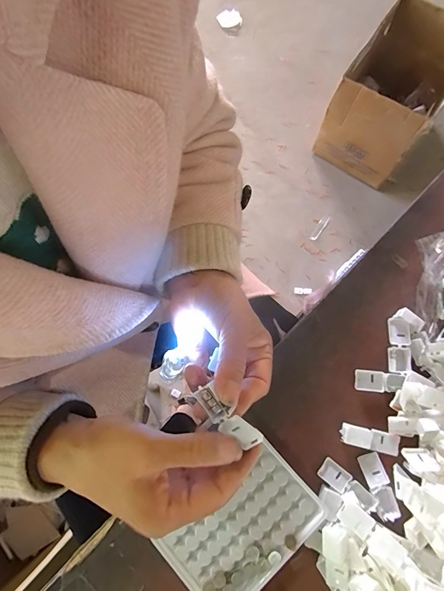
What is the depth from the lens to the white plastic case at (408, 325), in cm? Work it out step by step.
Edge pixels: (414, 313), (390, 343)
Physical size across the view ≈ 4.0 cm
Size in the image = √((414 − 390)² + (343 − 313)²) = 38 px
Focal length ≈ 330 px
Distance from the camera = focal length × physical size / size in the image = 330 × 4.0 / 38 = 34.7 cm
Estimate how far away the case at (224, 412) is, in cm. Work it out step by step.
Edge pixels: (199, 388), (254, 447)
Physical size across the view ≈ 5.6 cm
Size in the image = √((254 − 199)² + (447 − 388)²) = 81 px
Distance from the camera = focal length × physical size / size in the image = 330 × 5.6 / 81 = 22.8 cm
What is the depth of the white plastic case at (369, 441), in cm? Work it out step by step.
Edge pixels: (339, 432), (399, 446)
Physical size across the view ≈ 5.9 cm
Size in the image = √((399 − 339)² + (446 − 432)²) = 62 px
Distance from the camera = focal length × physical size / size in the image = 330 × 5.9 / 62 = 31.4 cm
